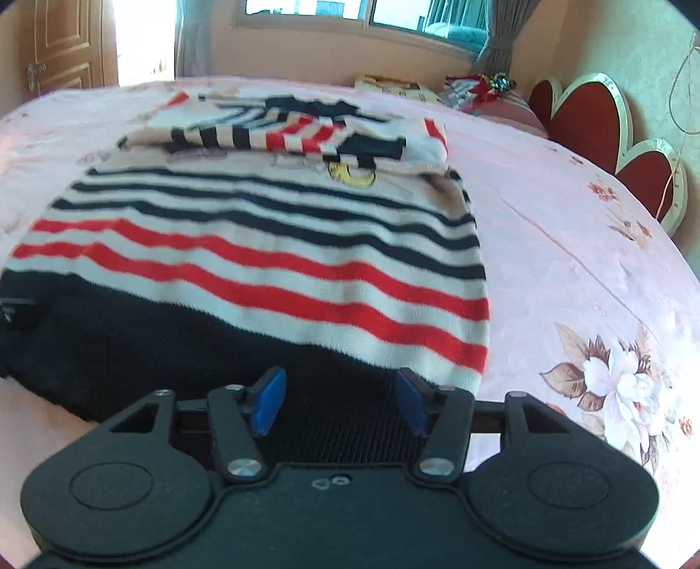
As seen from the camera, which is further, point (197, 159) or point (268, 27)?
point (268, 27)

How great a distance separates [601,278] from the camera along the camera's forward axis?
29.0cm

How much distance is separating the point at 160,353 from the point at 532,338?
0.254 m

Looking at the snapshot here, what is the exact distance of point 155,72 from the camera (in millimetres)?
2586

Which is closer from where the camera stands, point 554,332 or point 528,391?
point 528,391

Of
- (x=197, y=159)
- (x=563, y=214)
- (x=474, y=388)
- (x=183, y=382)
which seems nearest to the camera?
(x=183, y=382)

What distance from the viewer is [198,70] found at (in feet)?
5.198

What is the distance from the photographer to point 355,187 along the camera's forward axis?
1.032 ft

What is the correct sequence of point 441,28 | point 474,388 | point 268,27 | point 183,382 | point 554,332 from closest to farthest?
point 183,382, point 474,388, point 554,332, point 268,27, point 441,28

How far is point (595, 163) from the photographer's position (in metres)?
1.052

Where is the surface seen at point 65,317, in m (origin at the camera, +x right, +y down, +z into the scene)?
(-0.189, 0.013, 0.163)

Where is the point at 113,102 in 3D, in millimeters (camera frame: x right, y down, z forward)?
(-525, -450, 504)

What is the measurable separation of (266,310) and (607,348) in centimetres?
29.1

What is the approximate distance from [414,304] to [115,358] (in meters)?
0.193

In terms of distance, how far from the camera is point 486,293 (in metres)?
0.228

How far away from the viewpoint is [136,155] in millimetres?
317

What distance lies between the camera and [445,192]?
321 mm

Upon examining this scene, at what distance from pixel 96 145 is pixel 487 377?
579mm

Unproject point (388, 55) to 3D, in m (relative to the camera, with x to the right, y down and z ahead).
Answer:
(0.284, -1.507, 1.599)

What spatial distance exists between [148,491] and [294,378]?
126mm

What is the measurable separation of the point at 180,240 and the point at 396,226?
0.586 ft

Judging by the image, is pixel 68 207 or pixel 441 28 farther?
pixel 441 28

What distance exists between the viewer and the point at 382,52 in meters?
1.589
